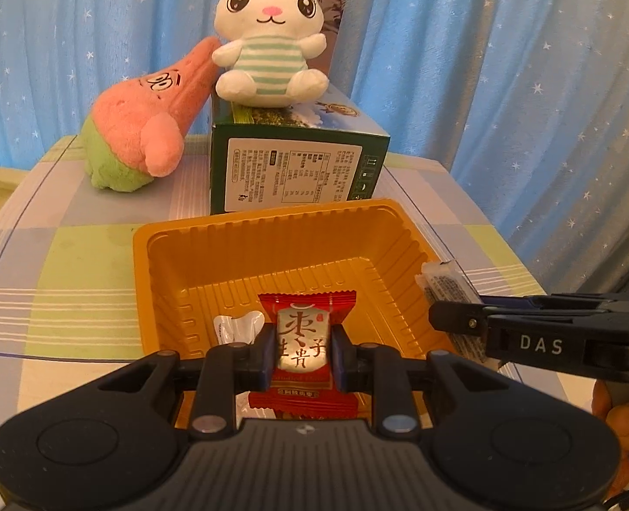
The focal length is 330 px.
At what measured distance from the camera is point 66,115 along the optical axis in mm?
625

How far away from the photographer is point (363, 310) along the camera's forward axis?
1.080 ft

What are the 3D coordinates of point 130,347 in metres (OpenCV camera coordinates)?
(-0.161, 0.081, 0.244)

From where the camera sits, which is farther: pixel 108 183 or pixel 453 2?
pixel 453 2

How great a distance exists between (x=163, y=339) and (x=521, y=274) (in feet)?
1.634

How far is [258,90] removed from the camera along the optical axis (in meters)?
0.302

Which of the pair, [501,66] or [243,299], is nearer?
[243,299]

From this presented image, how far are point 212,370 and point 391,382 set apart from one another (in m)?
0.048

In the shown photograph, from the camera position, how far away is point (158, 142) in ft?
1.064

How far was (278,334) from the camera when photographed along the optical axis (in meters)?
0.142

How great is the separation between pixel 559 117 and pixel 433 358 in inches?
32.08

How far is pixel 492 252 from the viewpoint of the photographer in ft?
1.527

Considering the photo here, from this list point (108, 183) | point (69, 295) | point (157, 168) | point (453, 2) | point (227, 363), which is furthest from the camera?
point (453, 2)

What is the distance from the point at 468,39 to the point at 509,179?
38.2 centimetres

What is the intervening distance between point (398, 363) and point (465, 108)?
2.119 feet

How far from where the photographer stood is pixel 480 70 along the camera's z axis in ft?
1.635

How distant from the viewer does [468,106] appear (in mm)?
559

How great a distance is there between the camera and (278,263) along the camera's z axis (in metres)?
0.329

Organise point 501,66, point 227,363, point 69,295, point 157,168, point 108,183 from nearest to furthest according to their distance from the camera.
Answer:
point 227,363
point 69,295
point 157,168
point 108,183
point 501,66

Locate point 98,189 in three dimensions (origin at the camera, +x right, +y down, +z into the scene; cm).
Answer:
(-29.6, -9.0, 36.9)

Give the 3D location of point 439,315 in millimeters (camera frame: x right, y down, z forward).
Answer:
(79, 38, 191)

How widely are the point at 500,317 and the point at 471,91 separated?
585 mm
